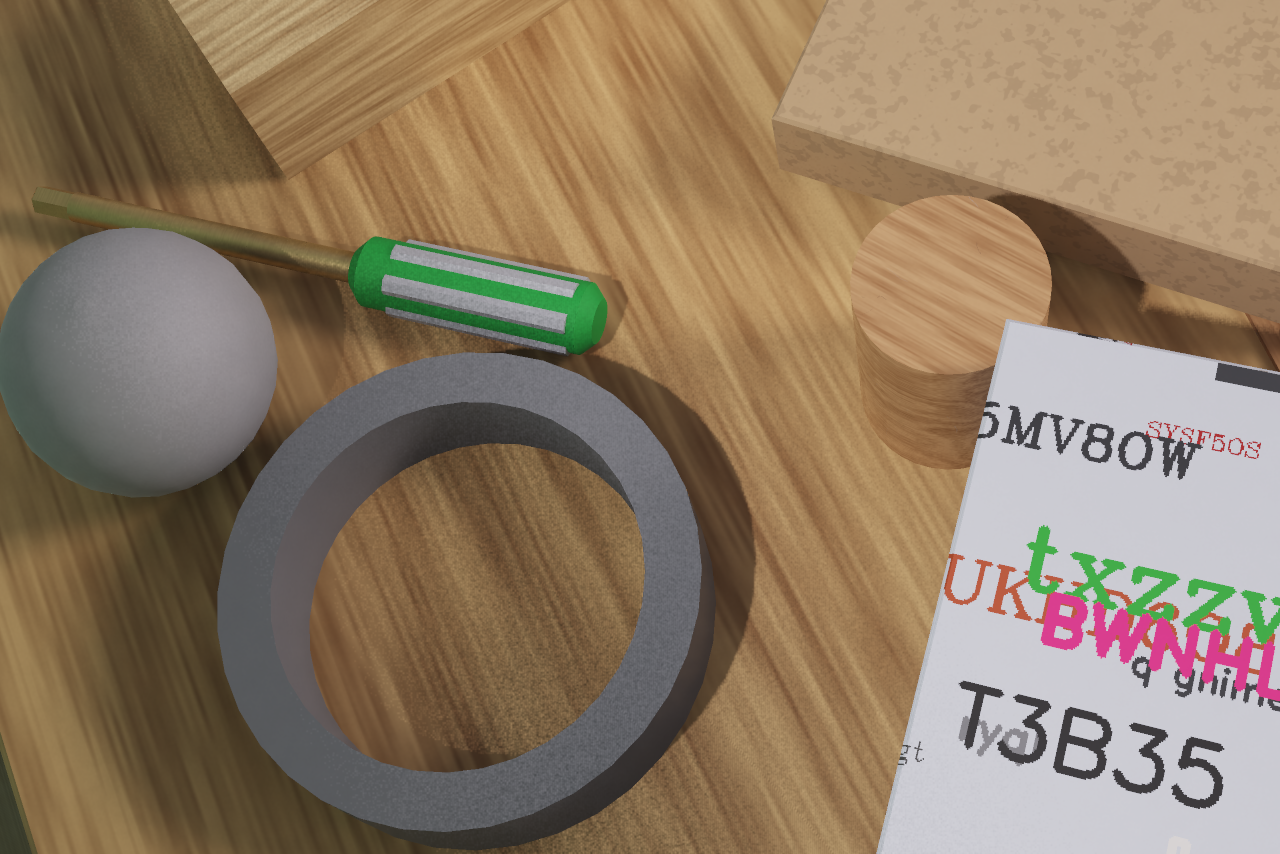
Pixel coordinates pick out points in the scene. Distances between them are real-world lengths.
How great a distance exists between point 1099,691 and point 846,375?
118mm

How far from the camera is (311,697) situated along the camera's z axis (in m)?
0.362

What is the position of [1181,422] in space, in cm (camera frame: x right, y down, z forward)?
(8.9, -0.1, 29.3)

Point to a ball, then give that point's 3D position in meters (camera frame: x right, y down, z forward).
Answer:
[137,362], at (-0.098, -0.013, 0.349)

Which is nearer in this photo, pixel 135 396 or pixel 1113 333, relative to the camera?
pixel 135 396

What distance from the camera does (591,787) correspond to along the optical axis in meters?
0.337

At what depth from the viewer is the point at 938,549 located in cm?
36.4

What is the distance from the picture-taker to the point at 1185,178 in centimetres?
35.8

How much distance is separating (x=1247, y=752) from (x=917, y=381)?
9.2 centimetres

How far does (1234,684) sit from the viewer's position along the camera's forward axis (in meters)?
0.277

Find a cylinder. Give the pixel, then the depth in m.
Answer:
(940, 319), 0.327 m

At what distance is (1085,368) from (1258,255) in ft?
0.239

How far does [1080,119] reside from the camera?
36.7cm

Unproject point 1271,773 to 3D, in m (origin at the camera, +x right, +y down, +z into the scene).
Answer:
(0.096, 0.053, 0.271)

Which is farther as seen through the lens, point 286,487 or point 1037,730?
point 286,487

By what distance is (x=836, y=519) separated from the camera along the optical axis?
370 mm

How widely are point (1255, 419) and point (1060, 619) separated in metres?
0.047

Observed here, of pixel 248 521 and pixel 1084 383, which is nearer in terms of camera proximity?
pixel 1084 383

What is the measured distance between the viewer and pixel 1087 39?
37.3 centimetres
